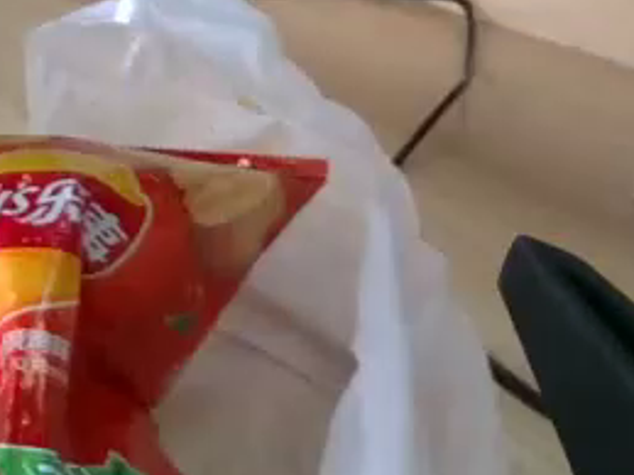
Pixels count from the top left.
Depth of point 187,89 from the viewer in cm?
33.0 centimeters

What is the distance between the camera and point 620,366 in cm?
10.3 centimeters

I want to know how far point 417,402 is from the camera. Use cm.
20.3 centimeters

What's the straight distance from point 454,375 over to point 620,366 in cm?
11.7 centimeters

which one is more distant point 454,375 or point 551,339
point 454,375

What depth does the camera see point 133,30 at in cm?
33.9 centimeters

